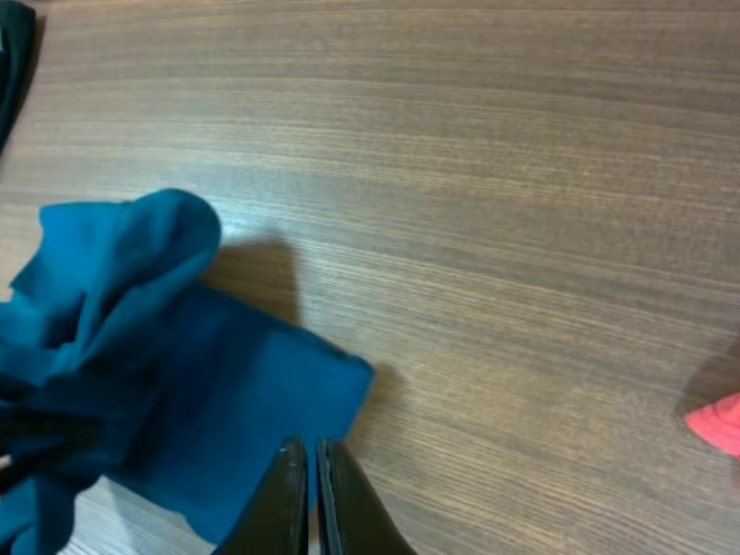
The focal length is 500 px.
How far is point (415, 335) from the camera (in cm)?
33.2
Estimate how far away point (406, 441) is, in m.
0.319
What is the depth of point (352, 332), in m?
0.349
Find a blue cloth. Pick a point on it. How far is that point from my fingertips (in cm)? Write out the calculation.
Where the fingertips would meet: pixel (320, 460), depth ≈ 9.5 cm
Blue cloth: pixel (144, 353), depth ≈ 34.0 cm
Forward = object depth − fingertip depth = 34.0 − 9.5 = 24.5 cm
Right of the fingertips ≈ -12.1 cm
Down from the fingertips ≈ 1.8 cm
Distance = √(forward² + right² + down²) = √(24.5² + (-12.1)² + 1.8²) = 27.4 cm
